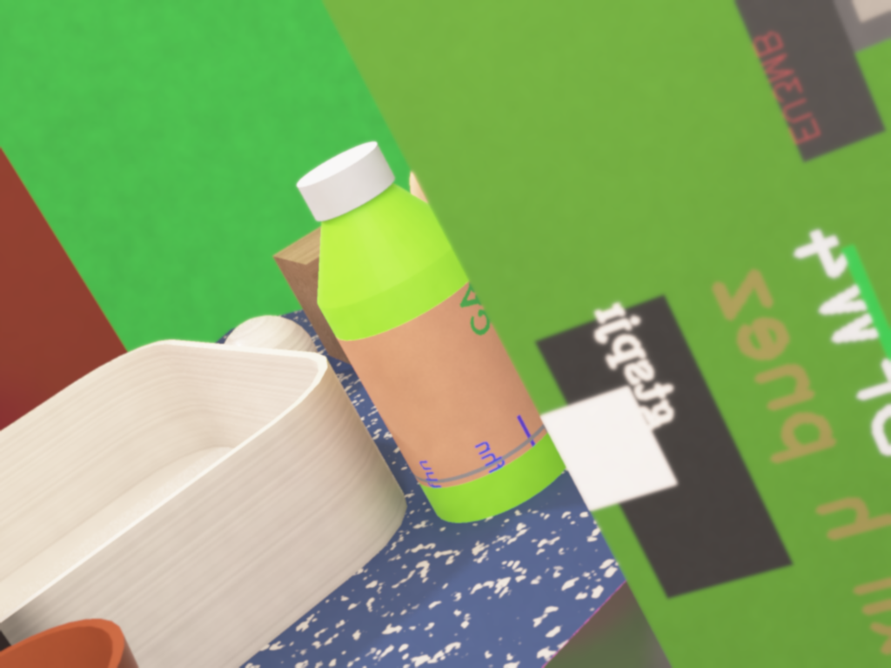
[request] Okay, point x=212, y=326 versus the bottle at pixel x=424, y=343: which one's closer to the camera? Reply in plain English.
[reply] In the comparison between point x=212, y=326 and the bottle at pixel x=424, y=343, the closer to the camera is the bottle at pixel x=424, y=343.
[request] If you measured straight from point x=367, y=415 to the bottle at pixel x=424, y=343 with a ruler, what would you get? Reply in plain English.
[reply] The bottle at pixel x=424, y=343 lies at a distance from point x=367, y=415 of about 7.0 inches.
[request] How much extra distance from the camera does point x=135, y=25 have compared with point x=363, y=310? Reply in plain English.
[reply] Compared with point x=363, y=310, point x=135, y=25 is farther from the lens by 132.2 inches.
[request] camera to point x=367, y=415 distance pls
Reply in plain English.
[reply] The camera's distance to point x=367, y=415 comes out to 25.1 inches.
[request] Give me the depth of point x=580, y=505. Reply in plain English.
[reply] In camera coordinates, point x=580, y=505 has a depth of 18.2 inches.
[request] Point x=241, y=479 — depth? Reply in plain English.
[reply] From the look of it, point x=241, y=479 is 18.7 inches from the camera.
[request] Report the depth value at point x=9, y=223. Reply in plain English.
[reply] Relative to the camera, point x=9, y=223 sits at a depth of 36.7 inches.
